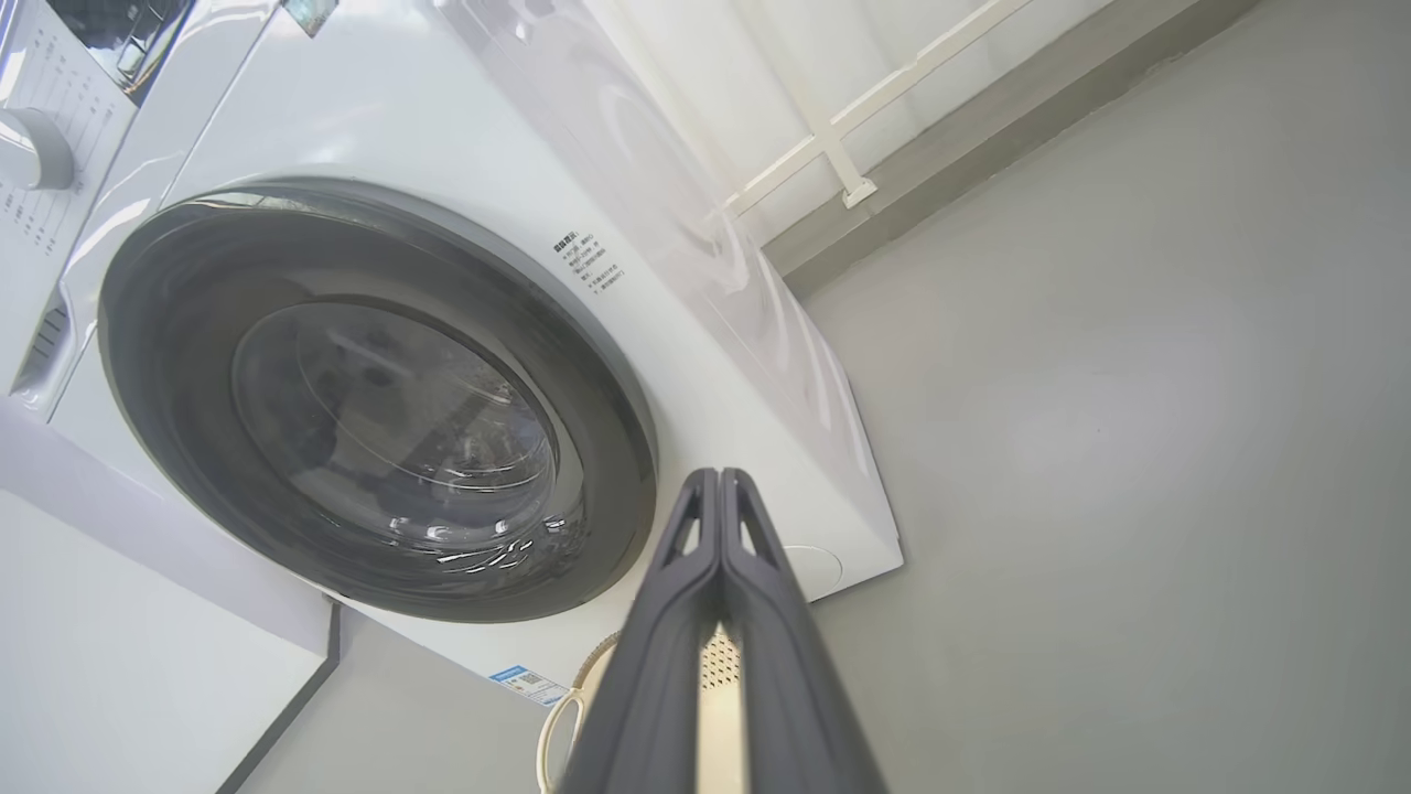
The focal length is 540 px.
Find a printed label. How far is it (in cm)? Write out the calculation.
Pixel: (580, 249)
Edges: (566, 235), (610, 284)
Size in pixels = sqrt((610 - 566)^2 + (284 - 235)^2) = 66 px
Physical size: about 4.4 cm
Distance from the camera = focal length * physical size / size in pixels = 540 * 4.4 / 66 = 36.0 cm
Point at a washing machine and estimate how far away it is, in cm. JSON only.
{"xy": [409, 318], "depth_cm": 39.4}
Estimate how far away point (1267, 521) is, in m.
0.39
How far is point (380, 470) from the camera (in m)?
0.54
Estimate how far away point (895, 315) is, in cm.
88.8
